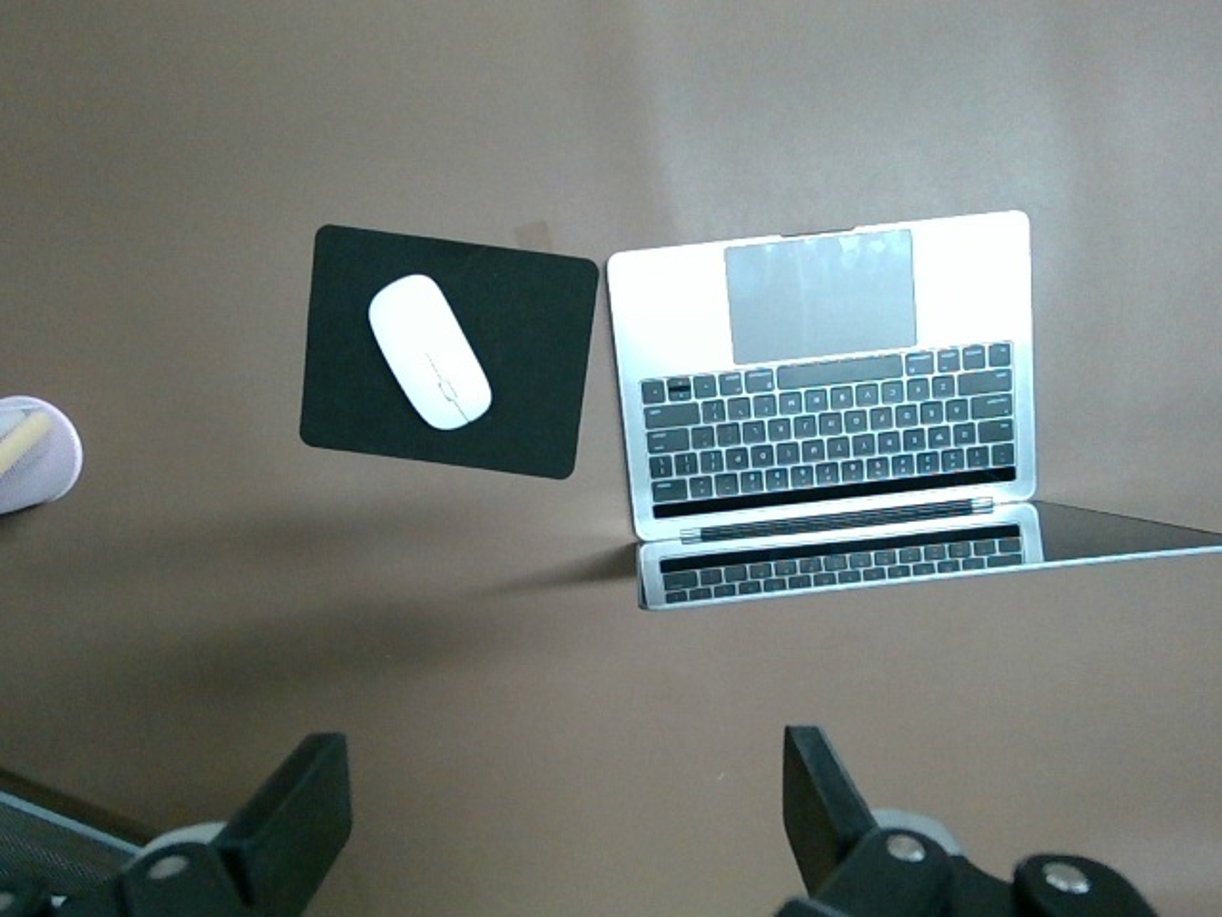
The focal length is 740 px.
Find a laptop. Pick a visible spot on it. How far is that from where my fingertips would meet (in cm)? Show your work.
Where the fingertips would meet: pixel (570, 746), depth ≈ 16.4 cm
Laptop: pixel (829, 396), depth ≈ 54.2 cm
Ahead = object depth − fingertip depth = 54.2 − 16.4 = 37.8 cm
Right of the fingertips ≈ 16.6 cm
Down from the fingertips ≈ -11.4 cm
Total distance = √(ahead² + right² + down²) = √(37.8² + 16.6² + (-11.4)²) = 42.8 cm
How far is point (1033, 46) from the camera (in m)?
0.514
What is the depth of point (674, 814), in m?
0.592
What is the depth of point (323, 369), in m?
0.543
